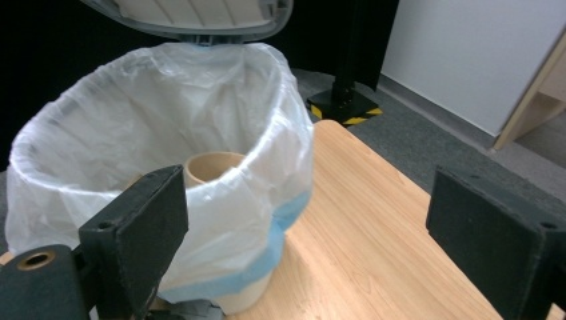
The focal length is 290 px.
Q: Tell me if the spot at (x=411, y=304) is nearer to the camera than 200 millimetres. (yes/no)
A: No
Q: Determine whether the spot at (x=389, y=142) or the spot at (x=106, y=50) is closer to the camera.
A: The spot at (x=106, y=50)
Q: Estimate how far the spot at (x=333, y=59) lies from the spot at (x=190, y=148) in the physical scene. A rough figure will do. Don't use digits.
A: One thousand four hundred thirty-three millimetres
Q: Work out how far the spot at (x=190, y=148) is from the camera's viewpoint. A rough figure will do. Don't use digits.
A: Three hundred seventy-nine millimetres
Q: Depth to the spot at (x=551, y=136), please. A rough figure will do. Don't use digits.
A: One thousand four hundred five millimetres
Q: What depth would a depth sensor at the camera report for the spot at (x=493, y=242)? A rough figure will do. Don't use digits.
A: Seventy millimetres
